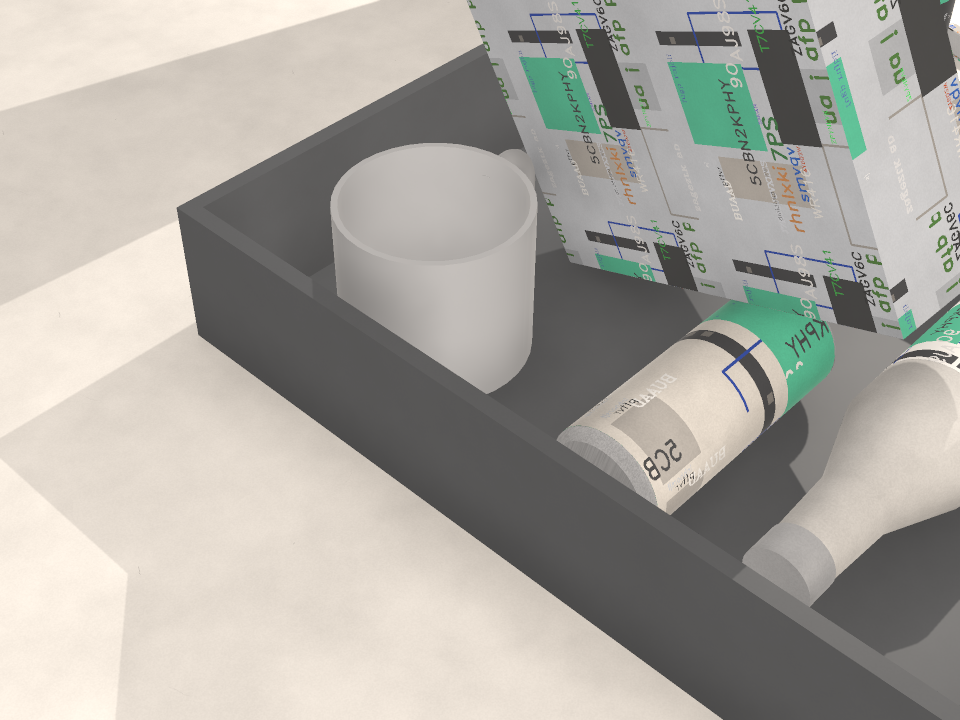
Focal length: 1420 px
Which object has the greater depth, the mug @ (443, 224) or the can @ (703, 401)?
mug

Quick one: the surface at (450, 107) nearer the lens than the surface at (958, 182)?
nope

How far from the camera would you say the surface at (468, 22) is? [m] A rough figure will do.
0.90

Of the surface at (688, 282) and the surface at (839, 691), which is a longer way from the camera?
surface at (688, 282)

